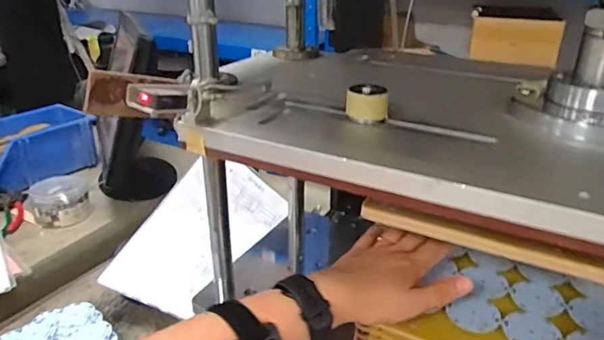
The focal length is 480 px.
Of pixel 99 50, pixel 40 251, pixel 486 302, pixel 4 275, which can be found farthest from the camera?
pixel 99 50

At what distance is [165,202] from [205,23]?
366mm

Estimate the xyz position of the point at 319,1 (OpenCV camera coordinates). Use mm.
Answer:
(28, -271, 774)

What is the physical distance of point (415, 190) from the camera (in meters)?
0.313

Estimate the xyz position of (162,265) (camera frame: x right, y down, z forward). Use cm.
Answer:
(-19.7, 13.5, 69.2)

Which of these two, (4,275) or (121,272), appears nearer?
(121,272)

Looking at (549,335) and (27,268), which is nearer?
(549,335)

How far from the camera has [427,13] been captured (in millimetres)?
2049

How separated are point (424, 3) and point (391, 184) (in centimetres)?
189.7

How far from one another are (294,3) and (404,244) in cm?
33.7

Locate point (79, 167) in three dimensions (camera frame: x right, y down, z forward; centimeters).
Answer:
(-50.8, -0.5, 111.8)

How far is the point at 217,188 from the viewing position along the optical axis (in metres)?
0.543

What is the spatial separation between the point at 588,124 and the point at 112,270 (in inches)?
23.12

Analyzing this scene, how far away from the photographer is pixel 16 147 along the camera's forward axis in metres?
0.995

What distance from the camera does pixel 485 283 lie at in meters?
0.472

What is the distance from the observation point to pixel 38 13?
1.183m

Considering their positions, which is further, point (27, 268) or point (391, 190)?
point (27, 268)

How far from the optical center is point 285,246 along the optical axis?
749 millimetres

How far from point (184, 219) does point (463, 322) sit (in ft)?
1.472

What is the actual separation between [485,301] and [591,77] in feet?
0.713

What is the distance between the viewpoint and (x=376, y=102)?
400 millimetres

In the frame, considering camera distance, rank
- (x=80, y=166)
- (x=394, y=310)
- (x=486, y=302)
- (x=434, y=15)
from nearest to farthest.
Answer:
(x=394, y=310) → (x=486, y=302) → (x=80, y=166) → (x=434, y=15)

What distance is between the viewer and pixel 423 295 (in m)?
0.401
